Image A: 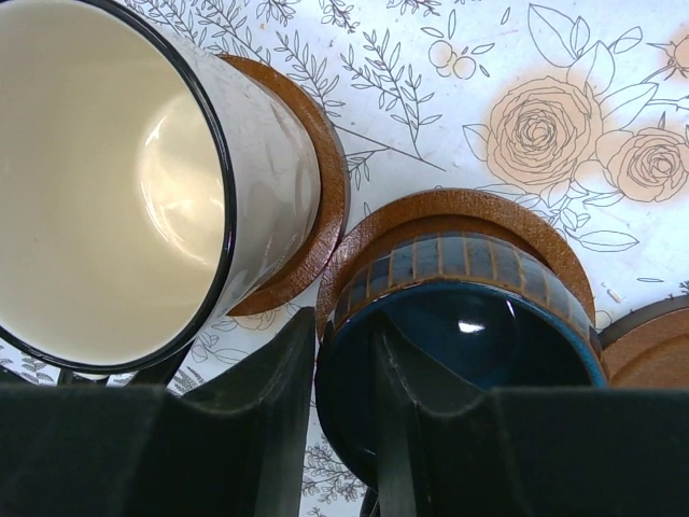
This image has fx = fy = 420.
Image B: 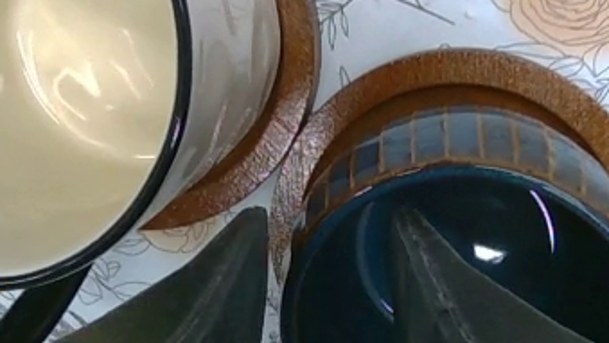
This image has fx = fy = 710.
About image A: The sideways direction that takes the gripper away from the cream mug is right.
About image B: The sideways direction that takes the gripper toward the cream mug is left.
